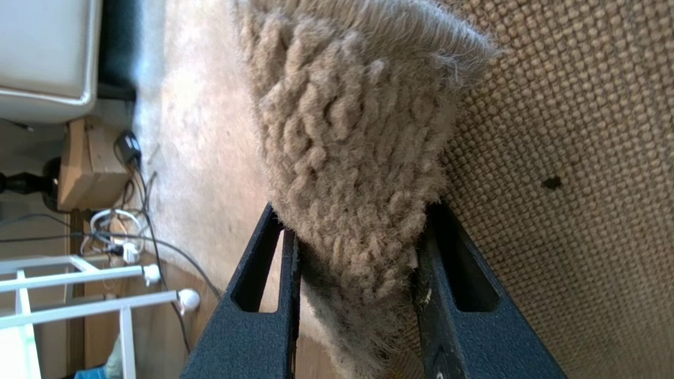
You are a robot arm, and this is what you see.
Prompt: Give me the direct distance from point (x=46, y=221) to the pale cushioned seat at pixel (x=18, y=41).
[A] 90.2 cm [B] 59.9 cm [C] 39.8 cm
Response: A

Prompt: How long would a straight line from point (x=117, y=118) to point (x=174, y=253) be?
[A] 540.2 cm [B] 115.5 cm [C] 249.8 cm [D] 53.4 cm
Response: D

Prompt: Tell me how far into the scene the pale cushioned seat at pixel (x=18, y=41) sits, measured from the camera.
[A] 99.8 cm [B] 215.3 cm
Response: A

